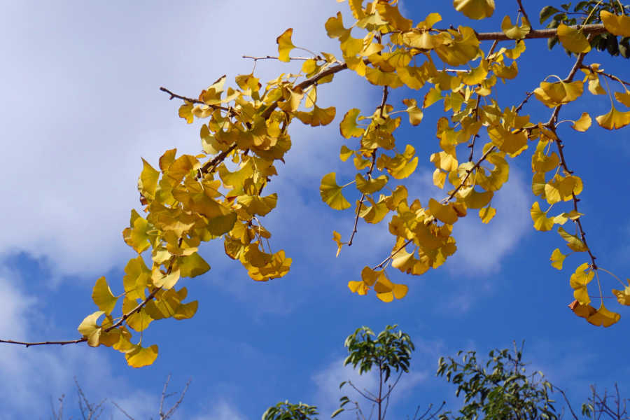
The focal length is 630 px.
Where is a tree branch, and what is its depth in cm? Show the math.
Position in the image: (542, 33)
Opposite edges: (477, 37), (605, 29)
Apparent size = √((605 − 477)² + (37 − 29)²) = 128 px
True size ≈ 18.1 cm
Distance from the camera = focal length × true size / apparent size = 630 × 18.1 / 128 = 89.1 cm
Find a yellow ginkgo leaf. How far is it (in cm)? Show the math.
Position in the image: (558, 92)
Opposite edges: (534, 95), (583, 89)
Apparent size = √((583 − 534)² + (95 − 89)²) = 49 px
True size ≈ 6.7 cm
Distance from the camera = focal length × true size / apparent size = 630 × 6.7 / 49 = 86.1 cm
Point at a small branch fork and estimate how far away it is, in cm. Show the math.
Position in the image: (562, 157)
Opposite edges: (579, 54), (593, 269)
Apparent size = √((593 − 579)² + (269 − 54)²) = 215 px
True size ≈ 35.7 cm
Distance from the camera = focal length × true size / apparent size = 630 × 35.7 / 215 = 104.6 cm
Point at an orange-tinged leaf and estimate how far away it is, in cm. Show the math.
Position in the image: (582, 283)
Opposite edges: (580, 302), (584, 262)
Apparent size = √((584 − 580)² + (302 − 262)²) = 40 px
True size ≈ 6.5 cm
Distance from the camera = focal length × true size / apparent size = 630 × 6.5 / 40 = 102.4 cm
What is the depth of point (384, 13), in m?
0.737
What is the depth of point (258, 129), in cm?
76.7
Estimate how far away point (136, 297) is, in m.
0.798
